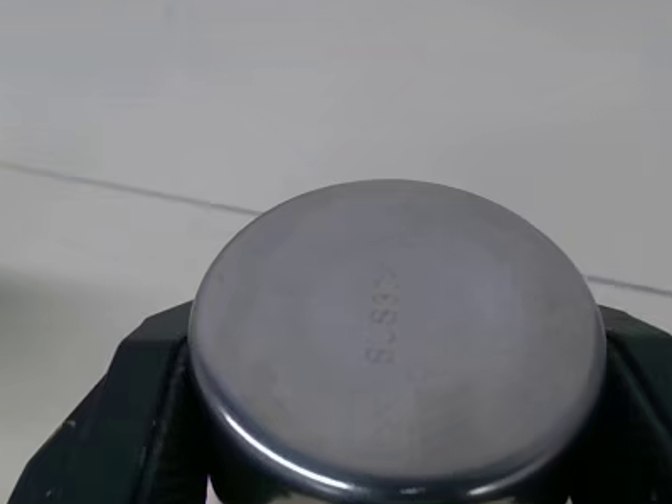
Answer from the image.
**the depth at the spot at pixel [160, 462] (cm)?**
roughly 6 cm

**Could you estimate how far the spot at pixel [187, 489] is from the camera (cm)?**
roughly 7 cm

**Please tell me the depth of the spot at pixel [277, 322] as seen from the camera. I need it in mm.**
roughly 72 mm

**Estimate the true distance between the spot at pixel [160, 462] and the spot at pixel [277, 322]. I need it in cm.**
roughly 2 cm

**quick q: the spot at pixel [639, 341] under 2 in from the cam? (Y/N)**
N

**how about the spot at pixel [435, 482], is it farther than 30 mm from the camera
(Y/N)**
Y

